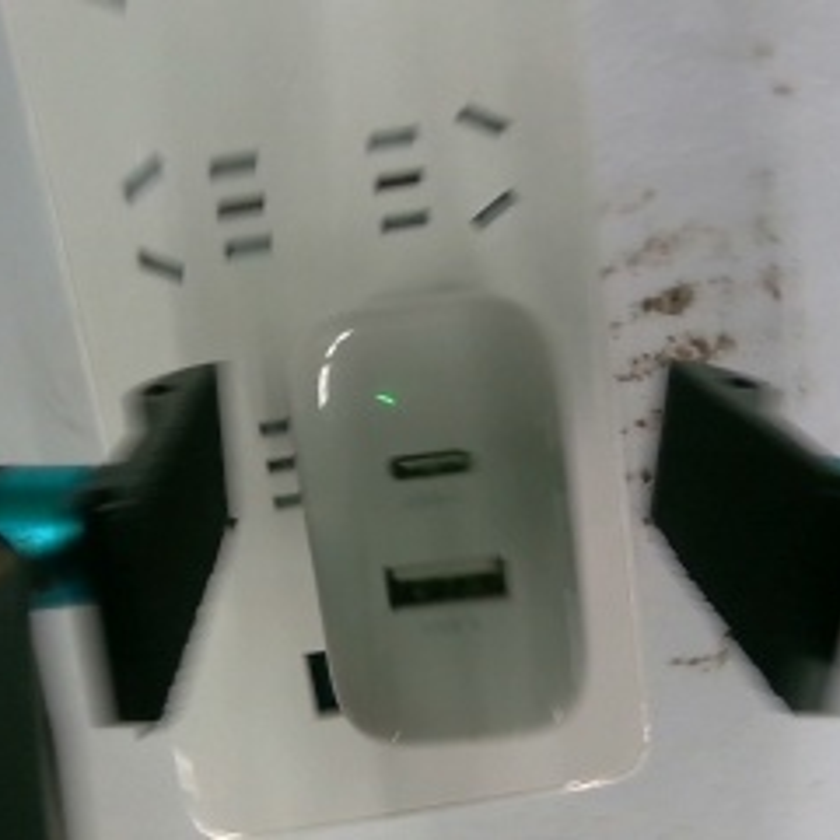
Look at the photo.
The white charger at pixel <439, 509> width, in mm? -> 41 mm
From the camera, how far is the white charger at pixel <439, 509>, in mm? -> 119 mm
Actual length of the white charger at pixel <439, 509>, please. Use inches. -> 2.9 in
